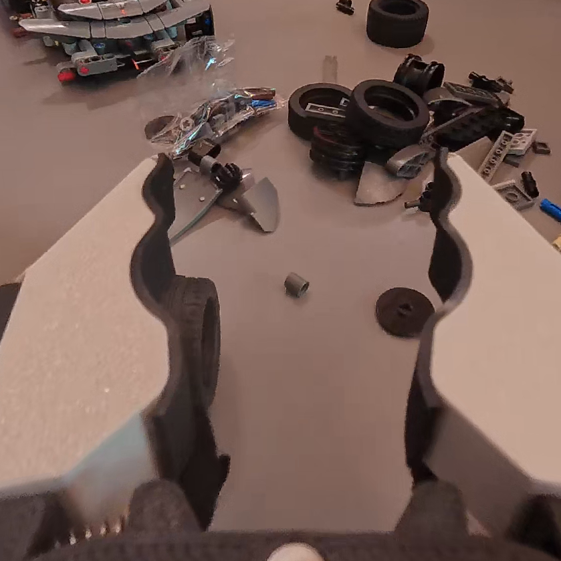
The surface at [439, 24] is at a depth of 38.9 cm.
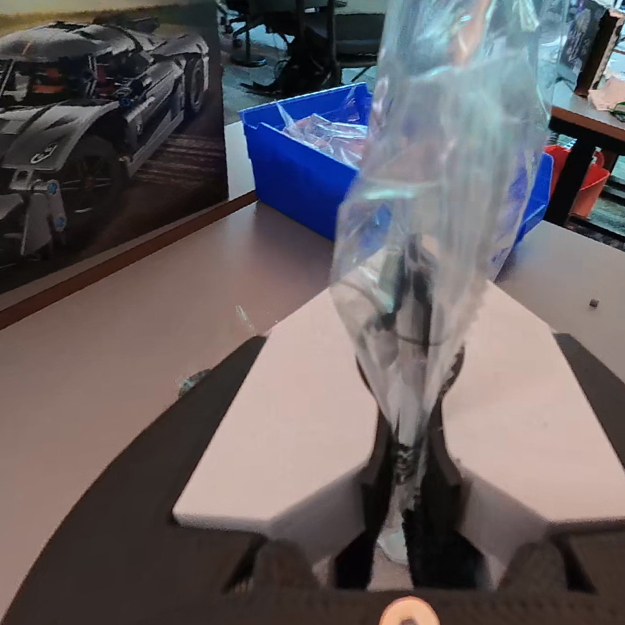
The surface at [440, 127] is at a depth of 6.9 cm.
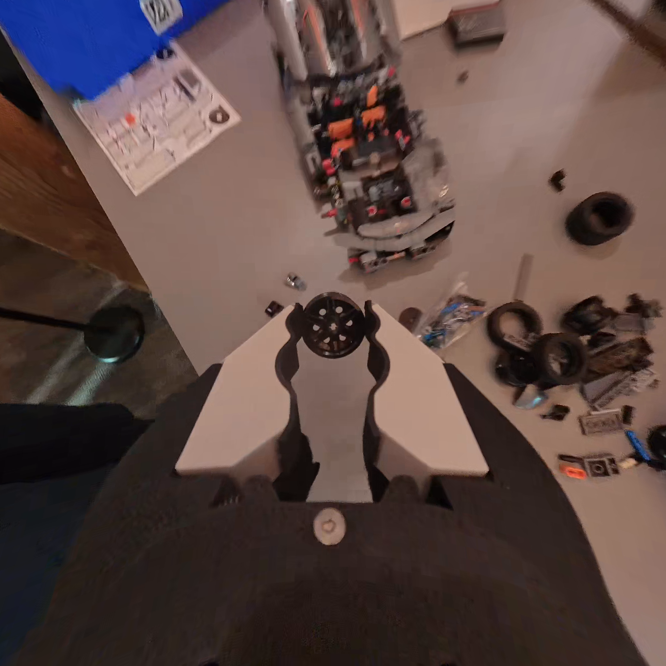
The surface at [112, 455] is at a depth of 44.9 cm.
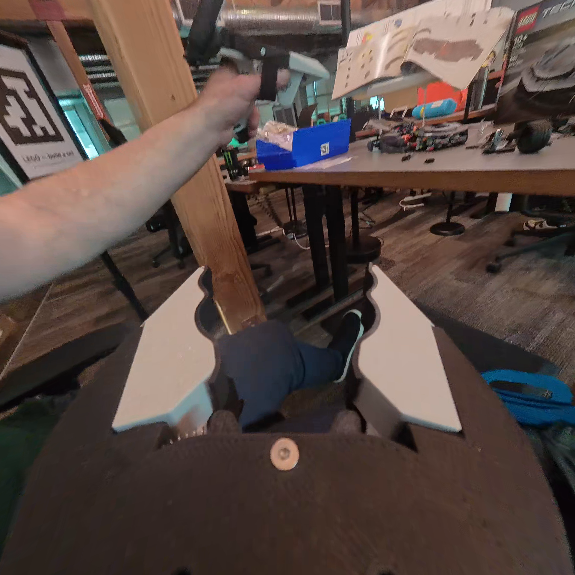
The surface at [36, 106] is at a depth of 61.5 cm.
